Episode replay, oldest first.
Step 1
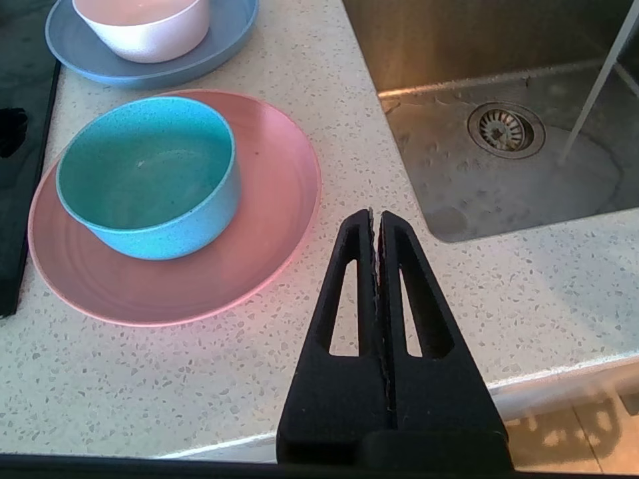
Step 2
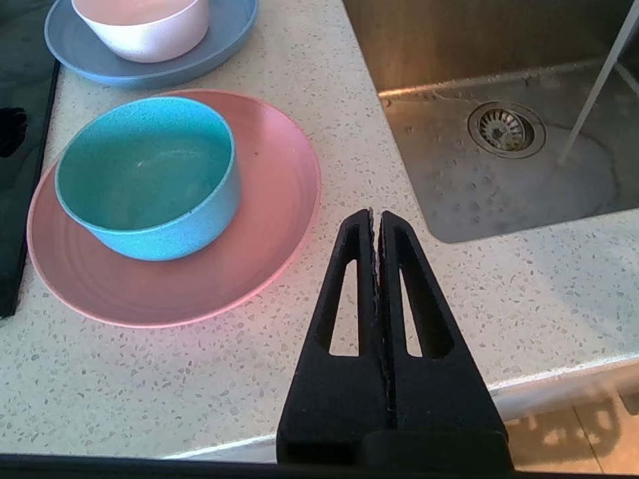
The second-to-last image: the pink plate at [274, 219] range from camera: 31.9 centimetres
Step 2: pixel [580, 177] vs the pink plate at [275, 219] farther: Pixel [580, 177]
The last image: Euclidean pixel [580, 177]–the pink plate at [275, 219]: 52.2 centimetres
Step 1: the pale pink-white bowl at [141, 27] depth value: 36.9 centimetres
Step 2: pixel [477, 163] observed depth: 64.5 centimetres
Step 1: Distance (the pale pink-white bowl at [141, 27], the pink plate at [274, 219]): 20.8 centimetres
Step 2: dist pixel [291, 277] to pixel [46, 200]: 18.6 centimetres
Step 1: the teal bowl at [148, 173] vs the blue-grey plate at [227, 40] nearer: The teal bowl
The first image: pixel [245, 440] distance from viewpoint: 24.8 centimetres
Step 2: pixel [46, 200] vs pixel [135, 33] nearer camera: Pixel [46, 200]
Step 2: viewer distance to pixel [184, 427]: 25.3 centimetres
